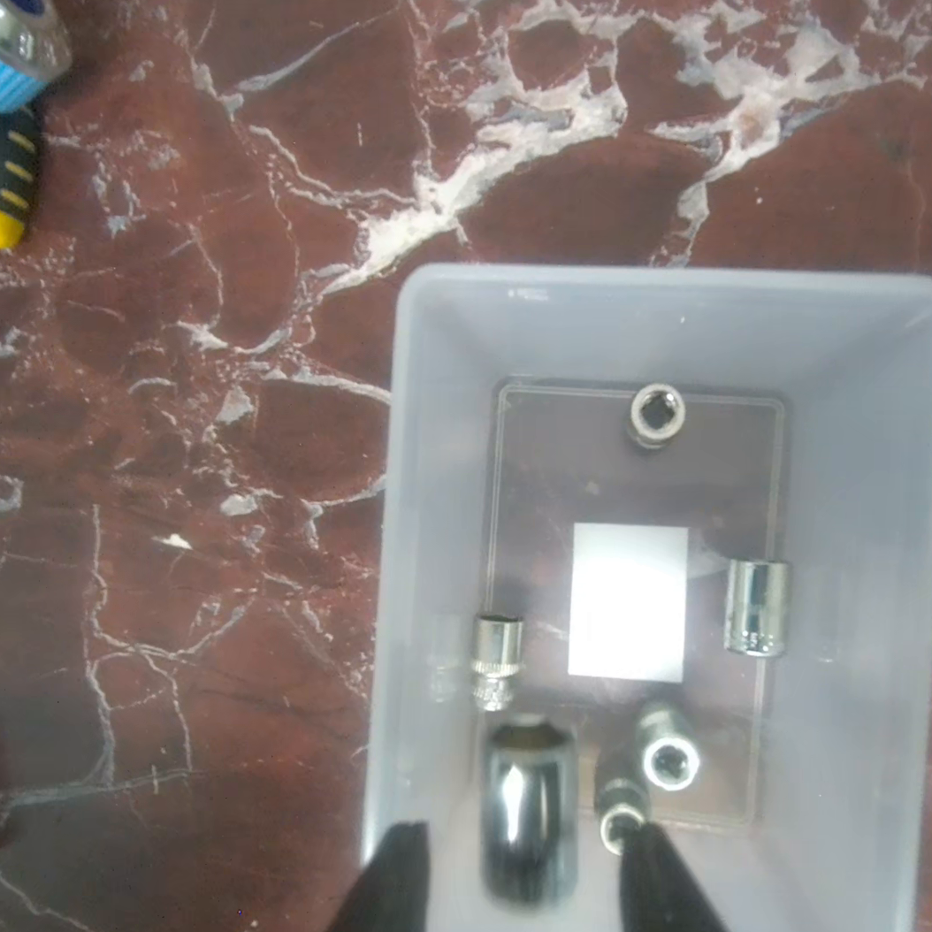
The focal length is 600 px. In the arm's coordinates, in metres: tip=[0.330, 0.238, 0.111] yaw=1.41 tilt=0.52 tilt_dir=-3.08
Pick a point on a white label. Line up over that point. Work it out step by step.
White label: at (630, 598)
Where the gripper would land: (561, 697)
Error right in the image ≈ 0.021 m
Error up in the image ≈ 0.031 m
Image right, in the arm's axes = (cos(yaw), sin(yaw)) = (cos(1.41), sin(1.41)) = (0.160, 0.987)
Image up, in the arm's axes = (-sin(yaw), cos(yaw)) = (-0.987, 0.160)
Move = error right × image right + error up × image up = 0.021 × (0.160, 0.987) + 0.031 × (-0.987, 0.160) = (-0.027, 0.026) m
Target = tip + move = (0.330, 0.238) + (-0.027, 0.026) = (0.303, 0.264) m
Distance to move = √((-0.027)² + 0.026²) = 0.037 m
Already lined up (within 0.02 m)? 0.037 ≥ 0.02, so no
